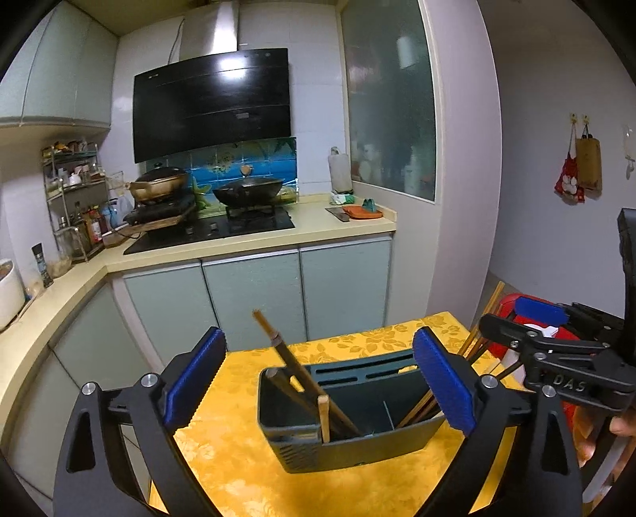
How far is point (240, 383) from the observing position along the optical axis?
40.3cm

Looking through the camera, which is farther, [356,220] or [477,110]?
[356,220]

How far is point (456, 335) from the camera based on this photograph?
1.582ft

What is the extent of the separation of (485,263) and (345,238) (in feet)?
1.90

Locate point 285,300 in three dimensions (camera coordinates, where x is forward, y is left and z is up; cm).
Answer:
(96.2, 12.8, -14.5)

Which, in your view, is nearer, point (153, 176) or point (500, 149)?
point (500, 149)

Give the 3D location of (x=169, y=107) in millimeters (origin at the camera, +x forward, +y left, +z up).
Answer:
(869, 740, 779)

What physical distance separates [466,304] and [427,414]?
0.78 m

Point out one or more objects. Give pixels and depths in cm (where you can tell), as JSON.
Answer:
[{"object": "yellow-clothed table", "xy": [247, 469]}, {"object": "dark utensil holder", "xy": [350, 442], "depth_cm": 20.3}]

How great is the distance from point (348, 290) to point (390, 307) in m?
0.23

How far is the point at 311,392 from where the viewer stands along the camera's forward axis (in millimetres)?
183

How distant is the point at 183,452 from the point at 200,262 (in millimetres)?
673

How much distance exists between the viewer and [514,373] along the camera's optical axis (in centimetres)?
44.5

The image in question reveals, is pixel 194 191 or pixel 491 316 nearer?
pixel 491 316

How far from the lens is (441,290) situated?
785 mm

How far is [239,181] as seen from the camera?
3.019 ft

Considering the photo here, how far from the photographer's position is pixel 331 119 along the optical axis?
4.030 feet

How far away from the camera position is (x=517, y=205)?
4.760 feet
